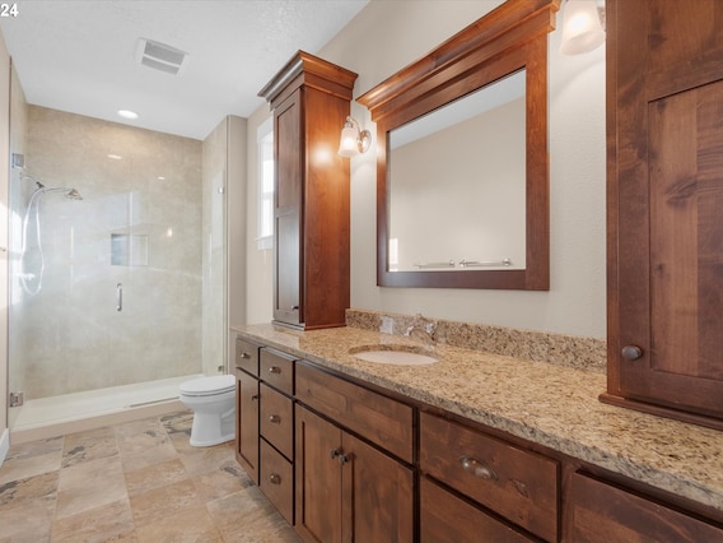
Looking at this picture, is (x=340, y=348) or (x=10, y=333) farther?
(x=10, y=333)

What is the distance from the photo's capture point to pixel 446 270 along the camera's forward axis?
65.0 inches

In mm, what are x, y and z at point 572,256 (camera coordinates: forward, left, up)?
(1213, -695, 48)

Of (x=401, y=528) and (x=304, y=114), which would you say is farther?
(x=304, y=114)

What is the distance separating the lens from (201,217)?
4237 millimetres

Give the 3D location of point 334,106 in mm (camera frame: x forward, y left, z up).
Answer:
(2197, 158, 970)

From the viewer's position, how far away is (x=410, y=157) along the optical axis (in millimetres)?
1854

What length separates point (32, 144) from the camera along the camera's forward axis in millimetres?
3389

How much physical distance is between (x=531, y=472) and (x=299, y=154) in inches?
74.5

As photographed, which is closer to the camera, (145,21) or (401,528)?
(401,528)

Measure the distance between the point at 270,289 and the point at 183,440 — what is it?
4.13 ft

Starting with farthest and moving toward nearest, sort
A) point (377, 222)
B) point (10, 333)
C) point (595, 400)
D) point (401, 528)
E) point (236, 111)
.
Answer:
point (236, 111) > point (10, 333) > point (377, 222) > point (401, 528) > point (595, 400)

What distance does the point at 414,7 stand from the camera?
1.80 metres

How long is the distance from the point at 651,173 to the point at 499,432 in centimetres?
64

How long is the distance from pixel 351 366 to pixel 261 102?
2.82m

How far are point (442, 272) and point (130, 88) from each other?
2991 mm

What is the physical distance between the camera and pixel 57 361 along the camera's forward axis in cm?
351

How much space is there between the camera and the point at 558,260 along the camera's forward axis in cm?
125

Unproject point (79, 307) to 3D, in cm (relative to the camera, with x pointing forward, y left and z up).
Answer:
(363, 270, -35)

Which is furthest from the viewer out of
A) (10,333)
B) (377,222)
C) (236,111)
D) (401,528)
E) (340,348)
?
(236,111)

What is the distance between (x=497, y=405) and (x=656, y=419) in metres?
0.30

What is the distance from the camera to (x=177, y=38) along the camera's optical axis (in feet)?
7.86

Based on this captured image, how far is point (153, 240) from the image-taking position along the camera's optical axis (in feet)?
13.1
